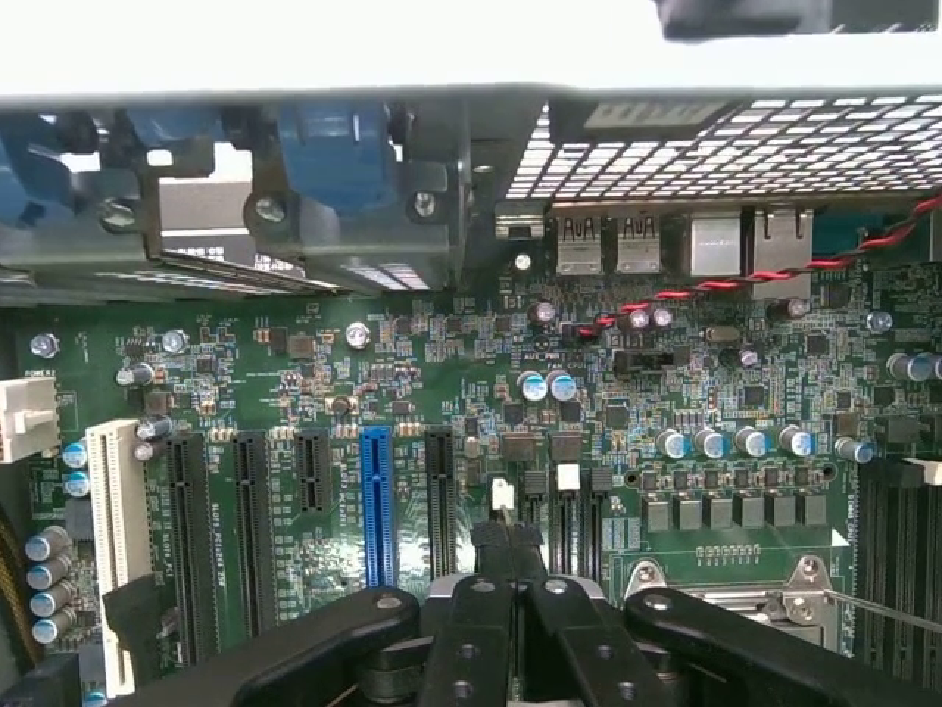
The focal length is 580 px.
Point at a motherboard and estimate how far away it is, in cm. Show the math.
Location: (315, 448)
Edge pixels: (34, 505), (908, 428)
Size in the image = sqrt((908 - 34)^2 + (505 - 428)^2) = 877 px
Real size ≈ 29.0 cm
Depth = focal length * real size / size in the image = 580 * 29.0 / 877 = 19.2 cm
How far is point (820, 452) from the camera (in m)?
0.19
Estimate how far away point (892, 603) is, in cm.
19.7
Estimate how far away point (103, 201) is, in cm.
7.6
